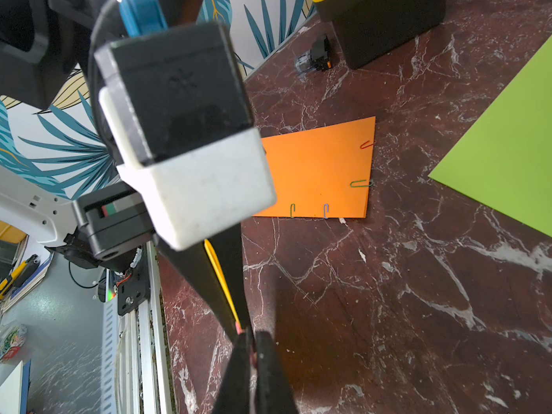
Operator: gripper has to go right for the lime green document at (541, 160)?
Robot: yes
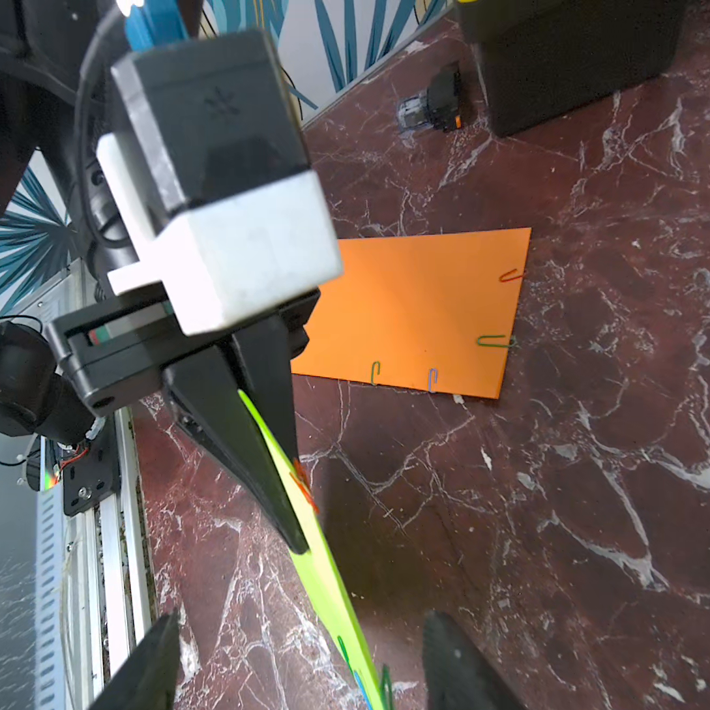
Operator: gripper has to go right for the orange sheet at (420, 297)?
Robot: yes
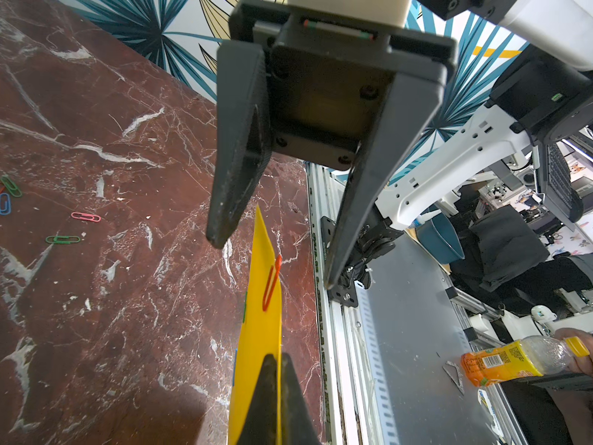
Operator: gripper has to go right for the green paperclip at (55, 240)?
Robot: no
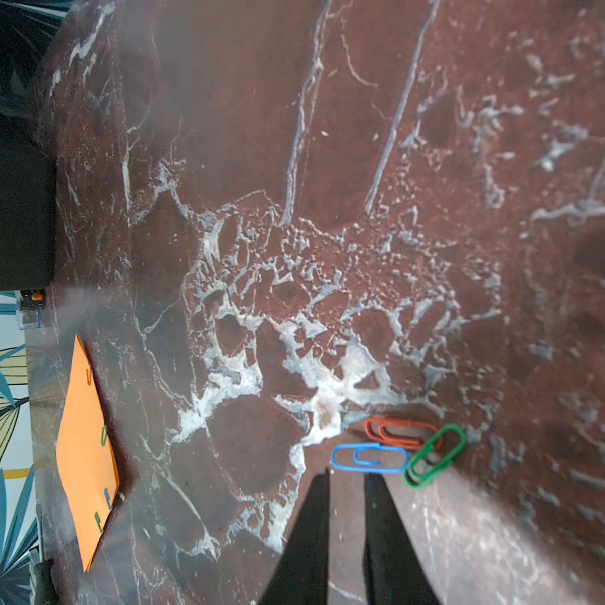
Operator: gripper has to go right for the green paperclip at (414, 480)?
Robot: yes
